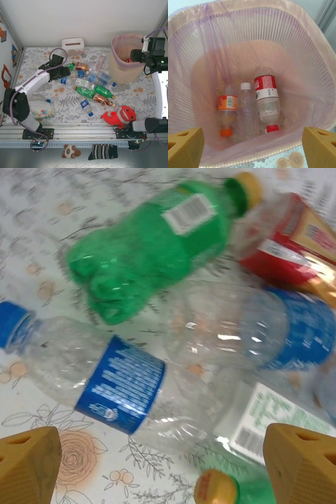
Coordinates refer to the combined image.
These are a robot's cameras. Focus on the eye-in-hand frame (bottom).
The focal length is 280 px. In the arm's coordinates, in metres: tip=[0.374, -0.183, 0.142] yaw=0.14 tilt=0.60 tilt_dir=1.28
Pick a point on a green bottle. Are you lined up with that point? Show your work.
Green bottle: at (146, 245)
Where the gripper would land if lowered straight down: (128, 406)
Gap right in the picture ≈ 0.012 m
Gap up in the picture ≈ 0.099 m
Picture right, in the arm's axes = (cos(yaw), sin(yaw)) = (cos(0.14), sin(0.14)) = (0.990, 0.140)
Picture up, in the arm's axes = (-sin(yaw), cos(yaw)) = (-0.140, 0.990)
Move = gap right * picture right + gap up * picture up = 0.012 * (0.990, 0.140) + 0.099 * (-0.140, 0.990) = (-0.002, 0.100) m
New position = tip + move = (0.374, -0.183) + (-0.002, 0.100) = (0.372, -0.083) m
Length of the move = sqrt((-0.002)^2 + 0.100^2) = 0.100 m
Lined up (within 0.02 m)? 0.100 >= 0.02, so no
